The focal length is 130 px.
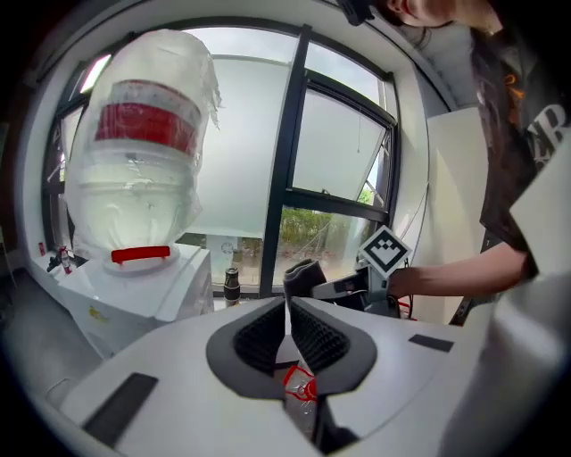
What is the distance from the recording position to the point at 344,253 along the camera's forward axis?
105.8cm

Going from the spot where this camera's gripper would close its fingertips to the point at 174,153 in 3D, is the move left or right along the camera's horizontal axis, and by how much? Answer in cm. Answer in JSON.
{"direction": "left", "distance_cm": 19.6}

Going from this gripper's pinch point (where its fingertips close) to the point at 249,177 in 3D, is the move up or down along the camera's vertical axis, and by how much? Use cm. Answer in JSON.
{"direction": "up", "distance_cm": 34.7}

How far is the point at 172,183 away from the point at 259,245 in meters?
0.69

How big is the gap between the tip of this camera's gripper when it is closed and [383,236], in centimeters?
18.1

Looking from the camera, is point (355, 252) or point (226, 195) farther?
point (355, 252)

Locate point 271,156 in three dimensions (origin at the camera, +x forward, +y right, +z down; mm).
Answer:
(700, -87, -415)

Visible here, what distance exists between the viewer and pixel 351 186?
1.03 m

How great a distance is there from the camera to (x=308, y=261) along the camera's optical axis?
10.52 inches

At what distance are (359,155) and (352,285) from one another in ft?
3.73

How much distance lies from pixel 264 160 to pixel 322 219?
540 mm

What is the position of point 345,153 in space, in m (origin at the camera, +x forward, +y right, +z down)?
(0.914, 0.454, -0.600)

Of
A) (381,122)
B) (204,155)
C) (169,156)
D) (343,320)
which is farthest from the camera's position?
(381,122)

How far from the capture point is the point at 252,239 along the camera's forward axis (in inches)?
32.76

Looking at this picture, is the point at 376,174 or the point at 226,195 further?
the point at 376,174

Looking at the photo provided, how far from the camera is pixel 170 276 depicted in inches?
7.99

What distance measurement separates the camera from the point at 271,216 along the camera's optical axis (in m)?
0.70

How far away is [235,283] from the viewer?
0.68m

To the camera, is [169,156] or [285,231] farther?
[285,231]

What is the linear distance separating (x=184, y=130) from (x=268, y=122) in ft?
2.17

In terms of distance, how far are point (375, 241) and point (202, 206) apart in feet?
2.62

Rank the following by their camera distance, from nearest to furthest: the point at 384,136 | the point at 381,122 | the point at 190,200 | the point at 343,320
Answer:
the point at 343,320 → the point at 190,200 → the point at 381,122 → the point at 384,136

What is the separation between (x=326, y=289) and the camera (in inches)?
9.18

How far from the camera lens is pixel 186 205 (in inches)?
9.18

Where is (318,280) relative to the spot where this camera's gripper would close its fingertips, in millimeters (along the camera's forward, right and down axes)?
(143, 53, 46)

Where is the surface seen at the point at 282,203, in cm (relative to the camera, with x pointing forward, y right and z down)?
(70.0, -2.5, -13.9)

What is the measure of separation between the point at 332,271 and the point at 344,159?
914 millimetres
